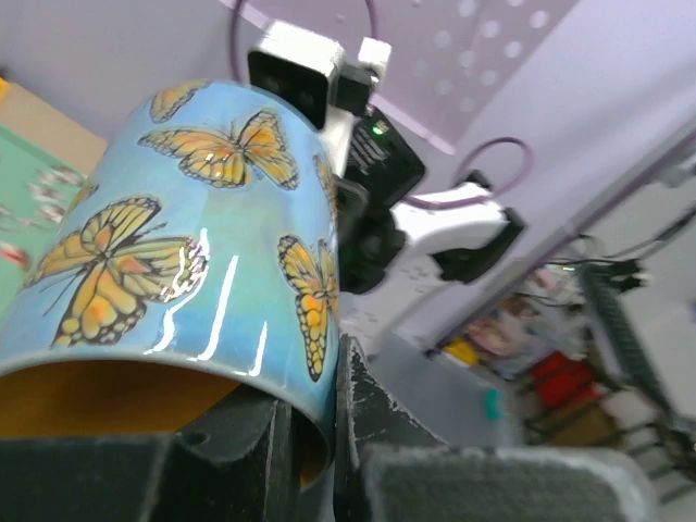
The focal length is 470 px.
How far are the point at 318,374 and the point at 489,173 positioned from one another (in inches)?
31.90

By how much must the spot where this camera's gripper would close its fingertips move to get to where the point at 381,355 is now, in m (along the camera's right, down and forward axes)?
(0.078, 0.170, 0.822)

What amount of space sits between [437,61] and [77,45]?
633 millimetres

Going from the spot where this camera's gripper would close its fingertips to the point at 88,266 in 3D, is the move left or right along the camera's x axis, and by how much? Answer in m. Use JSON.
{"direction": "left", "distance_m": 0.048}

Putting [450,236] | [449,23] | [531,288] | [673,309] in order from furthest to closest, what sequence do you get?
[673,309] → [531,288] → [449,23] → [450,236]

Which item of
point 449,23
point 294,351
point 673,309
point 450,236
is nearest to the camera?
point 294,351

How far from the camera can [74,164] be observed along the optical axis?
820mm

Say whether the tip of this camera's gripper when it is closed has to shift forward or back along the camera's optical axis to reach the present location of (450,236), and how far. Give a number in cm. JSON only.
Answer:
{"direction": "forward", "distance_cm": 32.0}

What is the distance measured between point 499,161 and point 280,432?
836 millimetres

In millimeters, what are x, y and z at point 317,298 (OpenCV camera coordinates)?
(-8, 10, 120)

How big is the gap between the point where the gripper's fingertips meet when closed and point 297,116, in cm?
7.7

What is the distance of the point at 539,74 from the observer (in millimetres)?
748

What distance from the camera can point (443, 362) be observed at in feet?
3.56

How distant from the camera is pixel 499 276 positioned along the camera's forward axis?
0.96m

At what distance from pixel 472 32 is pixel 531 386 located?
246.6 cm

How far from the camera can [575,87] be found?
2.467ft

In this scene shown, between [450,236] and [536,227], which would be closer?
[450,236]

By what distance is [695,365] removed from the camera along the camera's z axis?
2482mm

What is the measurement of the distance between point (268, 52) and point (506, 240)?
0.41m

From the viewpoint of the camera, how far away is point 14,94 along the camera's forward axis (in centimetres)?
84.5

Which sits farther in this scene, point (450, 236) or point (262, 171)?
point (450, 236)

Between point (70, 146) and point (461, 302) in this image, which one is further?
point (461, 302)

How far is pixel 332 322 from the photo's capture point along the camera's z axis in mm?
124

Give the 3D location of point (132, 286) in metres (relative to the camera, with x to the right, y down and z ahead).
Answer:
(-0.045, 0.005, 0.097)

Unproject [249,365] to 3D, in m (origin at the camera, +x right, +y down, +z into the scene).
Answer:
(-0.020, 0.021, 0.094)

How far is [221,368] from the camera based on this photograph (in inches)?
3.57

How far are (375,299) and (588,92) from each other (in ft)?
1.59
